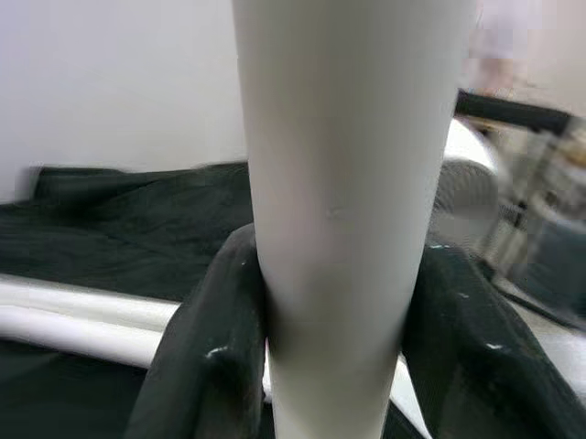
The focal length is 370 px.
[INFO] the point at column 463, row 255 depth estimate: 2.8 in
[INFO] the point at column 258, row 191 depth estimate: 2.5 in
[INFO] the point at column 282, row 169 depth estimate: 2.3 in
[INFO] the point at column 295, row 286 depth estimate: 2.6 in
[INFO] the point at column 317, row 382 depth estimate: 3.0 in
[INFO] the point at column 320, row 361 depth estimate: 2.9 in
